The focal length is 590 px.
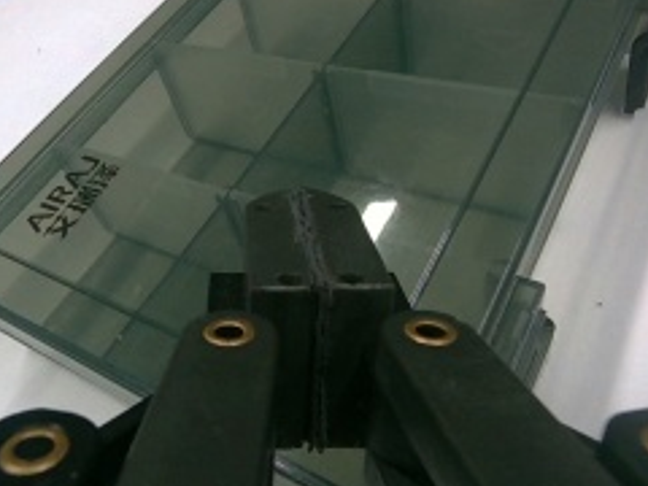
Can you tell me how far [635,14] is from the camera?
155mm

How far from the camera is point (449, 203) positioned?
0.17 m

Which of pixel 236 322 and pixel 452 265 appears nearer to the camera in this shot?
pixel 236 322

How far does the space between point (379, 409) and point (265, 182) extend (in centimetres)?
8.1

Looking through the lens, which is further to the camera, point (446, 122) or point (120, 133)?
point (120, 133)

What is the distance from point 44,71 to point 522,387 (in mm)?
281

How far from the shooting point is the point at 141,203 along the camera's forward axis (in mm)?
138

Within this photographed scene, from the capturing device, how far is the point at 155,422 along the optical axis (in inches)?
2.34

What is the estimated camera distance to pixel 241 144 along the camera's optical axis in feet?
0.66

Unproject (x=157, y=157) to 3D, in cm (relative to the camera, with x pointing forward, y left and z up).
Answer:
(20.2, 5.9, 3.0)

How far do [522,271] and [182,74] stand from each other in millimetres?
126

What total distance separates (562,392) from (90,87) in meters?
0.15

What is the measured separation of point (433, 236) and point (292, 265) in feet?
0.28

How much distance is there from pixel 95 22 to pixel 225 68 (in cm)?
16.1

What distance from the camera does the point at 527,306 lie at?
11.0cm

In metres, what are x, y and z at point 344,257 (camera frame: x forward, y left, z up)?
(0.093, -0.003, -0.002)

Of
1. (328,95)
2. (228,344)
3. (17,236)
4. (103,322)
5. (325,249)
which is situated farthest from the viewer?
(328,95)

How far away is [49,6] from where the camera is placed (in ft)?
1.05

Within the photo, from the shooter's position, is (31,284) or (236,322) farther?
(31,284)

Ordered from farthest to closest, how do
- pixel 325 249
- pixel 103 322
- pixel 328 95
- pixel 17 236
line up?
pixel 328 95 → pixel 17 236 → pixel 103 322 → pixel 325 249

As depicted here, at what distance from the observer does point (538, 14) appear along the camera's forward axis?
175 millimetres

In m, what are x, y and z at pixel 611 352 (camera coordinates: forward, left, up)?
(0.142, -0.066, -0.025)

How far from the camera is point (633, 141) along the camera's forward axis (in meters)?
0.18
